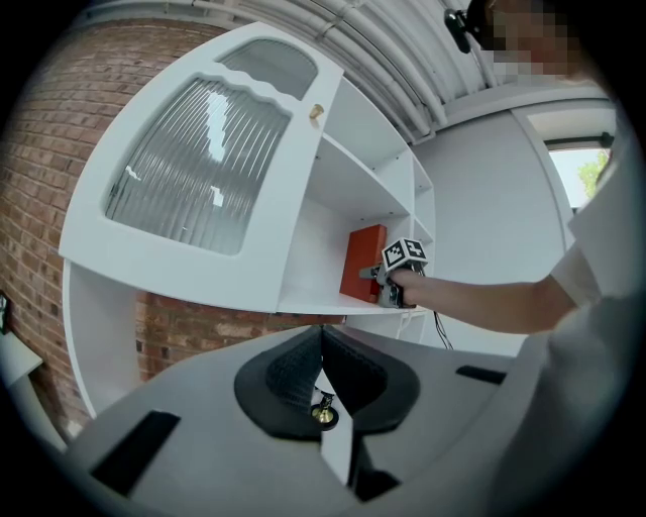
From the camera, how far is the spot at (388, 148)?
Maybe 537 mm.
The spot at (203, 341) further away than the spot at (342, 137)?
No
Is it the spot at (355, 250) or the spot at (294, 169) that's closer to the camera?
It looks like the spot at (294, 169) is nearer.
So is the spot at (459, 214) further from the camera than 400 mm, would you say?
Yes
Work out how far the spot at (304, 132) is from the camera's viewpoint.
206 mm, roughly.
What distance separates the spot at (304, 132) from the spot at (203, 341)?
It comes to 592 mm.
